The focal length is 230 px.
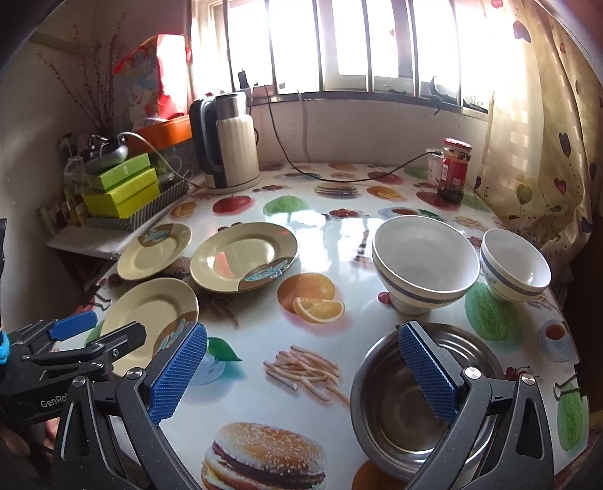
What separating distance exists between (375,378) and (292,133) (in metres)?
0.68

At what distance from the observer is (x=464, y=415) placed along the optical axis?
0.04 m

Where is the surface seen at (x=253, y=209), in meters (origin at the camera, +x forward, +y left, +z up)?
(0.437, 0.092, 0.091)

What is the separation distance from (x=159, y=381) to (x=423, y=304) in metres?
0.19

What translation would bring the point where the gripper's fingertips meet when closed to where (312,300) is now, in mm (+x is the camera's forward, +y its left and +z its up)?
(120, -12, -12)

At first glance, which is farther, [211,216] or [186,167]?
[186,167]

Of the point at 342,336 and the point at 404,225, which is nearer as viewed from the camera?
the point at 342,336

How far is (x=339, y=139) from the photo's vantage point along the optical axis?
2.027 ft

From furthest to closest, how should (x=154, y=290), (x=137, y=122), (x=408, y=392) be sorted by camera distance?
(x=137, y=122) > (x=154, y=290) > (x=408, y=392)

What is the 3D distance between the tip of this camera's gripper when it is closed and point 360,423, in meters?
0.08

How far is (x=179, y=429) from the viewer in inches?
5.38

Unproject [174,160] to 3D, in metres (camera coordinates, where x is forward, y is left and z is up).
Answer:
(0.582, 0.382, 0.288)

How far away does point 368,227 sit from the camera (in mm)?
356

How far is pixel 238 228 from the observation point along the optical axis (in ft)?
1.15

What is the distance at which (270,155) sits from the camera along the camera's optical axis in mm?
685

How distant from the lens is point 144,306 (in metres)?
0.25

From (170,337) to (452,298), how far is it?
276mm

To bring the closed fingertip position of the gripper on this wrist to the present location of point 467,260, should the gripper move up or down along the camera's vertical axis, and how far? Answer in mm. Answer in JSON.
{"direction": "up", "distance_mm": 32}

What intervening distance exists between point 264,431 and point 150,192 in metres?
0.59

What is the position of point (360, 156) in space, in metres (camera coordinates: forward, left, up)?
(0.635, -0.179, 0.297)

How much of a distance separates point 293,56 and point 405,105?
1.170 ft

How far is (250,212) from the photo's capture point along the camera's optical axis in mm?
425

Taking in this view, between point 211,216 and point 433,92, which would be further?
point 433,92

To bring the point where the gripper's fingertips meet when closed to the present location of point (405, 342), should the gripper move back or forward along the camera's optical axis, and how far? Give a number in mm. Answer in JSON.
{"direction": "back", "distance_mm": 31}

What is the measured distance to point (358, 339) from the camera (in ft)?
0.68

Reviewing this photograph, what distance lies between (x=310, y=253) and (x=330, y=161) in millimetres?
458

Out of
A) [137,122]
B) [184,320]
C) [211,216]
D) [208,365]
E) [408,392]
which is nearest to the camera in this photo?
[408,392]
